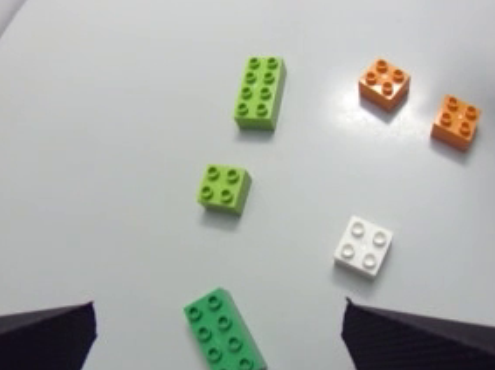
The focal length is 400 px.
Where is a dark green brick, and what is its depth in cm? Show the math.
Pixel: (226, 337)
Edge pixels: (200, 350), (247, 326)
Apparent size = sqrt((247 - 200)**2 + (350 - 326)**2) = 53 px
True size ~ 3.6 cm
Depth = focal length * true size / apparent size = 400 * 3.6 / 53 = 27.2 cm
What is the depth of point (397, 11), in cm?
31.6
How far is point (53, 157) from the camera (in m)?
0.40
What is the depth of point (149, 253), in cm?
31.9
